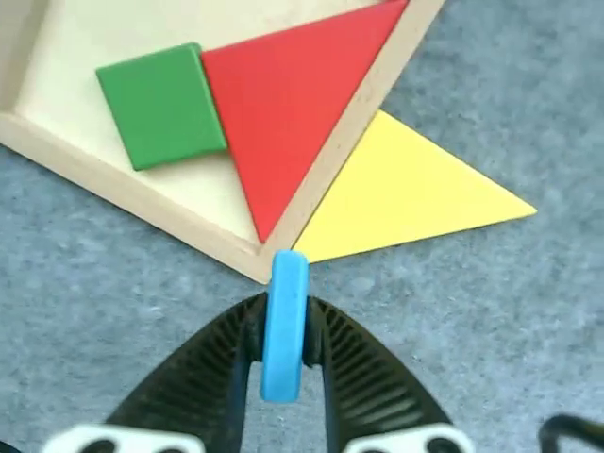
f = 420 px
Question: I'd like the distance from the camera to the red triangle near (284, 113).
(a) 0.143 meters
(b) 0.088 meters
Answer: (a)

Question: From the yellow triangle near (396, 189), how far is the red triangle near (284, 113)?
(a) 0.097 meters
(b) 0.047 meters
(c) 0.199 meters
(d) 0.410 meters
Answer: (b)

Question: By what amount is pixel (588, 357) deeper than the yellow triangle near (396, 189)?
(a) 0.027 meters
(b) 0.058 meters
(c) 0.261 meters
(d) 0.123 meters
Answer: (a)

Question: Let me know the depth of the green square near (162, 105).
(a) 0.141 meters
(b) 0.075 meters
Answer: (a)

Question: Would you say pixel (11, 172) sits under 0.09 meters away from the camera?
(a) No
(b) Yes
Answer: (a)

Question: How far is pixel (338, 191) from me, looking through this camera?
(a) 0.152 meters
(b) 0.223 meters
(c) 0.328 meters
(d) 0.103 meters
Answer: (a)

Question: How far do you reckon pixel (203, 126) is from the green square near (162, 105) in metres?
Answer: 0.015 meters

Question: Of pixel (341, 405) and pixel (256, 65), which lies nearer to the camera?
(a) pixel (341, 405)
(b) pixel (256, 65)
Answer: (a)

